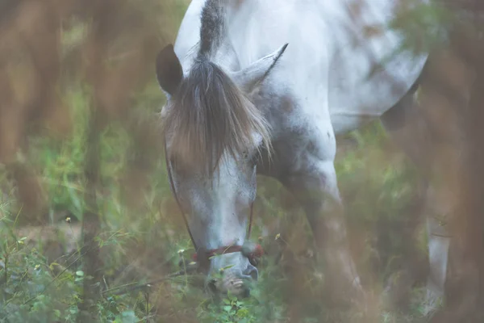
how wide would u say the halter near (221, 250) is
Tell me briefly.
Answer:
Roughly 0.6 feet.
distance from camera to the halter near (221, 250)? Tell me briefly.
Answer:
Roughly 7.4 feet.
